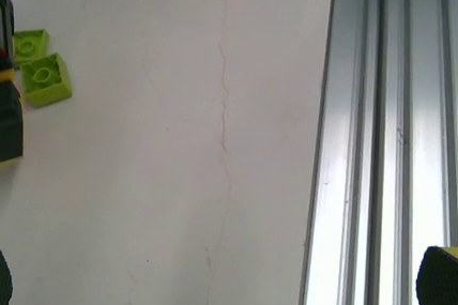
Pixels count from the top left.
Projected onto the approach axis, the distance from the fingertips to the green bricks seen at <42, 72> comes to 0.25 metres.
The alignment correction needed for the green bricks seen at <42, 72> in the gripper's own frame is 0.13 metres to the left and 0.04 metres down.
